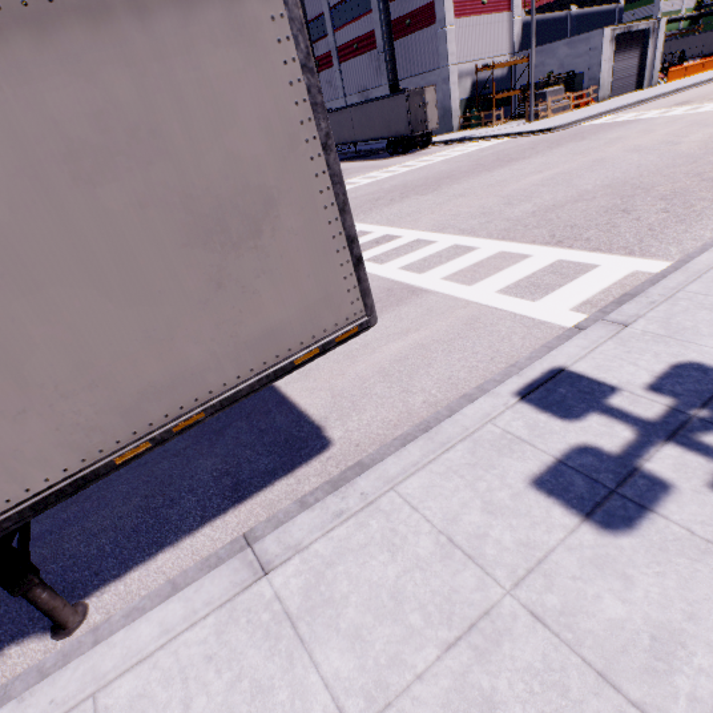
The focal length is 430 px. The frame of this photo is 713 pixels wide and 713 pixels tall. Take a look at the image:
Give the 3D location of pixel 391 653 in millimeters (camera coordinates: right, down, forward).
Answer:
(219, 1850, 2605)

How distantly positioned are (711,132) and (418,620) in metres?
21.7

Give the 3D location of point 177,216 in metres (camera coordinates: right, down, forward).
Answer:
(-1.18, -0.92, 2.83)

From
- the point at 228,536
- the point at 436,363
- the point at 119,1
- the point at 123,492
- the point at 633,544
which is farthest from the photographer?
the point at 436,363

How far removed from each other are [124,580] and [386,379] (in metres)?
3.65

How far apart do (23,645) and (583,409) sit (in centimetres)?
534

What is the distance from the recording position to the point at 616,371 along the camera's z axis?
4.59 meters

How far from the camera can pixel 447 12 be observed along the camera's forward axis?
3361 centimetres

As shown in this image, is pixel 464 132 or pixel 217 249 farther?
pixel 464 132

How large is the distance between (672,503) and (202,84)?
433 centimetres

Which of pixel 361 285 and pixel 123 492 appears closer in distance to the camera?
pixel 361 285

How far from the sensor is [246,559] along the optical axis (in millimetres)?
3388

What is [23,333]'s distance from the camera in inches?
101

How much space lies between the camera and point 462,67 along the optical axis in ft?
119

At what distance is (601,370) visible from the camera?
4.66m

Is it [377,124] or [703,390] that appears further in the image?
[377,124]

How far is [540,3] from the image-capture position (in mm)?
38534

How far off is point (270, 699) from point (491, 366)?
4312 mm

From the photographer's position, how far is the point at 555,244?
9175mm

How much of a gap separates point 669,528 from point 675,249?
6714mm

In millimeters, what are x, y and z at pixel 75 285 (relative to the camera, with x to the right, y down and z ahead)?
(-1732, -436, 2629)

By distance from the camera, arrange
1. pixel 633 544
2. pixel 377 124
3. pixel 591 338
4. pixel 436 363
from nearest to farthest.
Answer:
1. pixel 633 544
2. pixel 591 338
3. pixel 436 363
4. pixel 377 124

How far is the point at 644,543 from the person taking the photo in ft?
9.53
